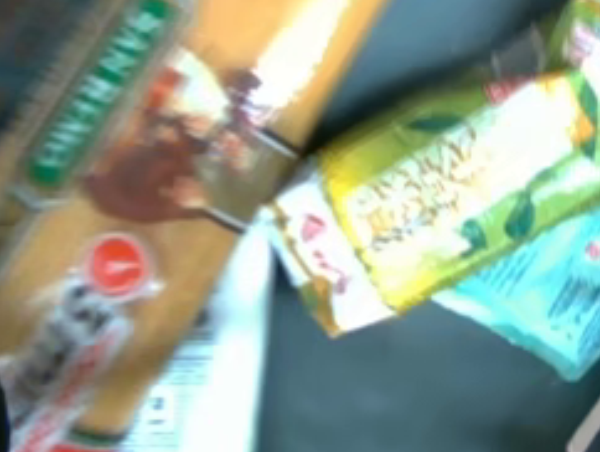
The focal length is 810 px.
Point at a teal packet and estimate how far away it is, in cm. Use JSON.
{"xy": [556, 294], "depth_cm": 27.0}
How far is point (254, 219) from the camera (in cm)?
25.6
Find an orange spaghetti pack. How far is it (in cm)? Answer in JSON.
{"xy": [140, 165], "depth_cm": 24.0}
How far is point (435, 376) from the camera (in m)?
0.293
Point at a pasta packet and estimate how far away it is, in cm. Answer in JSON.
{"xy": [507, 150], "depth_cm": 24.2}
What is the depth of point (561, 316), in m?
0.271
